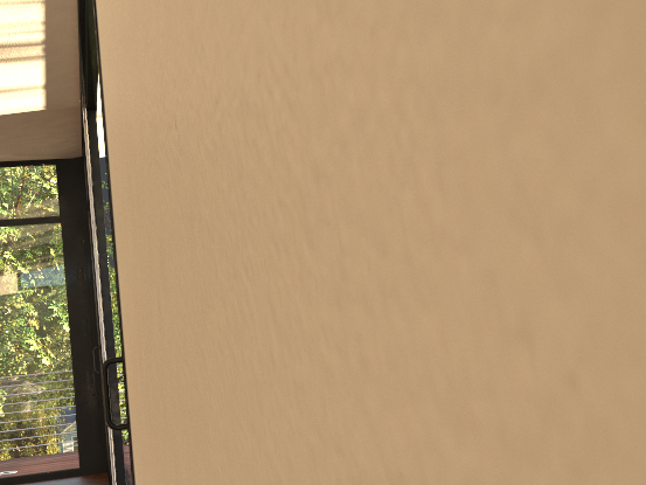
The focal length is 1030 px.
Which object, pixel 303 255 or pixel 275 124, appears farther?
pixel 275 124

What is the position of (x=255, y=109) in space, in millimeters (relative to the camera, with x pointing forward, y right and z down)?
(276, -18, -35)

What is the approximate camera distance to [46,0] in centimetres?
439

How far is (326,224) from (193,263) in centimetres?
26

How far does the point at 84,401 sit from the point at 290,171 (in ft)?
27.1

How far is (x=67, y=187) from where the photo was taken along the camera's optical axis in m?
8.29

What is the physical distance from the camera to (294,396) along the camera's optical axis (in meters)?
0.25

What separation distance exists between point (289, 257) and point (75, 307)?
8.22m

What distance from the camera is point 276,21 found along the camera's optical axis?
239 millimetres

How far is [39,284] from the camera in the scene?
322 inches

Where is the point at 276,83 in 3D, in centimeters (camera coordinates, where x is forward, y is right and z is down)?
(24, -1, -4)

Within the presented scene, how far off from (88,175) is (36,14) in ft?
6.65

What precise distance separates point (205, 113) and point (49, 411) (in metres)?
8.13

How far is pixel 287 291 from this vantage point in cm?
25

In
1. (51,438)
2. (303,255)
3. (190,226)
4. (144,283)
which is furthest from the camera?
(51,438)

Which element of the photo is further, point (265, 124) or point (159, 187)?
point (159, 187)

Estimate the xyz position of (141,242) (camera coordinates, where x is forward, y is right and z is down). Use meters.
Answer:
(0.83, -0.14, 0.00)

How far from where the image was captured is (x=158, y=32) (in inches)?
21.4

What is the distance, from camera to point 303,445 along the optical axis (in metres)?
0.25

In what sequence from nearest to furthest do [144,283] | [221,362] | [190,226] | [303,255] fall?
1. [303,255]
2. [221,362]
3. [190,226]
4. [144,283]

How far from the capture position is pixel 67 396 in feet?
26.7

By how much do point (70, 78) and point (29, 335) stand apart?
118 inches
